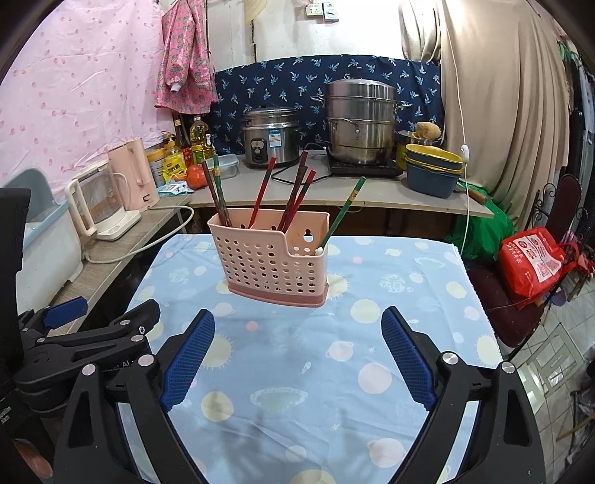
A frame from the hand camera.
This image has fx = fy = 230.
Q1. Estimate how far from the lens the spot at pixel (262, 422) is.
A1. 22.9 centimetres

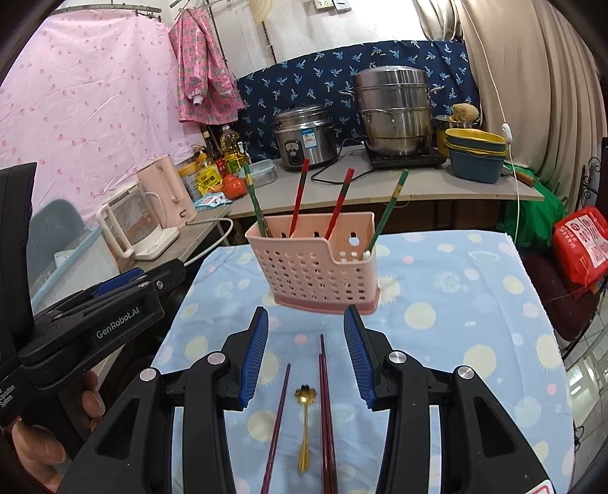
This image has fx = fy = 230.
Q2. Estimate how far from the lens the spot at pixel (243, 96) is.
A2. 100.6 centimetres

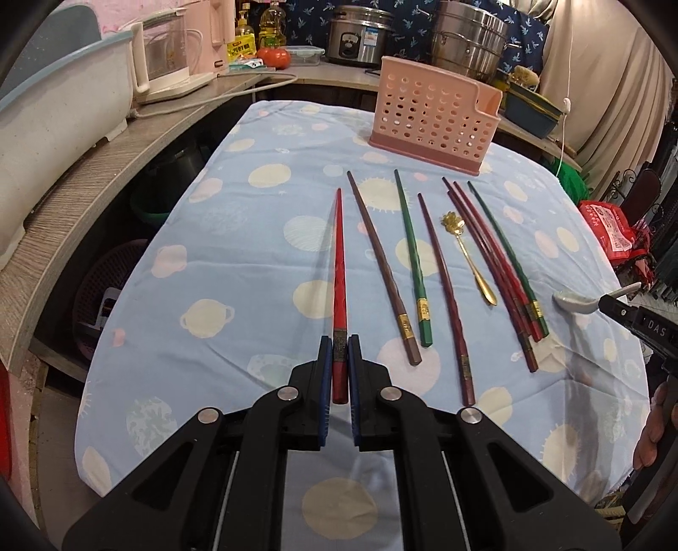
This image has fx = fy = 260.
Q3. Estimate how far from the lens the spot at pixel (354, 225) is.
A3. 25.5 centimetres

